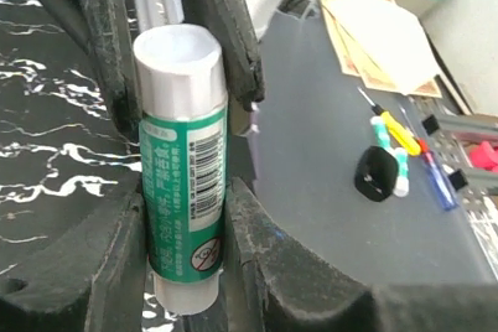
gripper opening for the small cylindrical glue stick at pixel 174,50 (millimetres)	18
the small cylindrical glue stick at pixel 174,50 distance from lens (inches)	4
